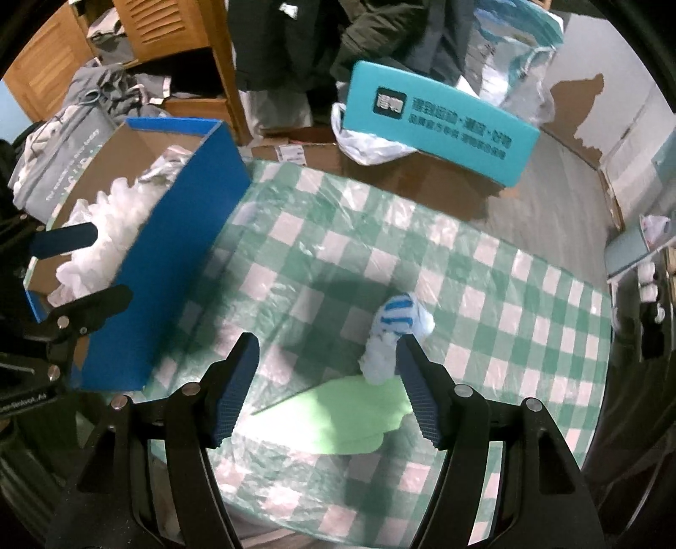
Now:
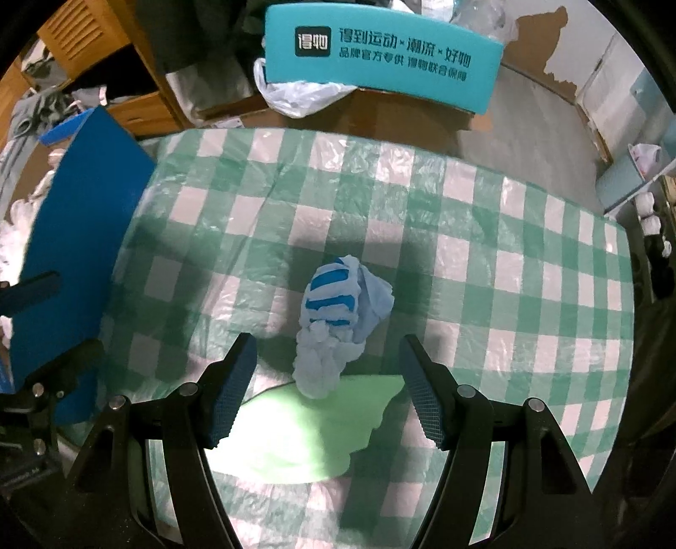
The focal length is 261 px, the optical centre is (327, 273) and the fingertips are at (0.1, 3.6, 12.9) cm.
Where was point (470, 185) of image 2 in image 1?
[493, 253]
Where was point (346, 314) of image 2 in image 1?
[407, 330]
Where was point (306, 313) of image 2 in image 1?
[379, 325]
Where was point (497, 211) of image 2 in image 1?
[508, 274]
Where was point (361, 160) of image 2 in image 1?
[421, 223]
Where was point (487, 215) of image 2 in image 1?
[501, 276]
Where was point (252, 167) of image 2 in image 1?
[342, 211]
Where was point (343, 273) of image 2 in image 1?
[409, 302]
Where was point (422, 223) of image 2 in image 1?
[456, 276]
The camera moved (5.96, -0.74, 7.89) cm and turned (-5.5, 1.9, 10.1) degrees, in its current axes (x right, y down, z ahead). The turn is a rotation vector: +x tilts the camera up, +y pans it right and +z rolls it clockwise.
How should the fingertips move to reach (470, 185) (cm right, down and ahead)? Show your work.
In image 1: (493, 253)
Lens distortion: too large to triangulate
Depth by eye ≈ 19.9 cm
Right of the camera ≈ 12.8 cm
Down from the camera ≈ -7.8 cm
Offset = (right, down, depth) - fingertips = (12.8, -7.8, 19.9) - (0.1, 3.6, 12.9) = (12.7, -11.4, 7.0) cm
Between the fingers? no
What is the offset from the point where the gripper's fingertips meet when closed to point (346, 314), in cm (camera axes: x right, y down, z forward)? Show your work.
In image 1: (407, 330)
Lens distortion: too large to triangulate
Depth by eye ≈ 15.2 cm
Right of the camera = (x - centre x) · depth / focal length = (346 - 327) · 15.2 / 261 = 1.1 cm
Down from the camera = (y - centre y) · depth / focal length = (314 - 273) · 15.2 / 261 = 2.4 cm
Offset = (right, down, depth) - fingertips = (1.1, 2.4, 15.2) - (0.1, 3.6, 12.9) = (1.0, -1.2, 2.3) cm
Between the fingers? no
